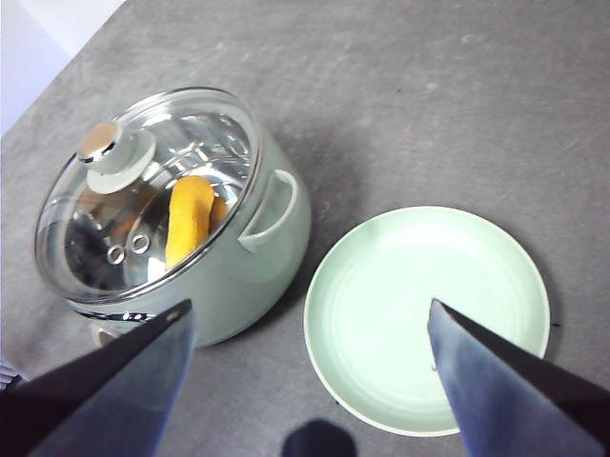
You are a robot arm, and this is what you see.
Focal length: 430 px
### Which is farther from the spot the photo was taken from, pixel <141, 268> or pixel <208, 290>? Format: JSON
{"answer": "pixel <141, 268>"}

### I need to know which of pixel <331, 322> and pixel <533, 282> is farther from the camera. Format: JSON
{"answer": "pixel <331, 322>"}

### How far does the steamer @ <238, 256> lie from the point of view of this shot, in cm? Round it. Format: JSON
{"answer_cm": 35}

### From the camera, how far is pixel <93, 144>, in cm? Round it. Format: JSON
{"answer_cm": 37}

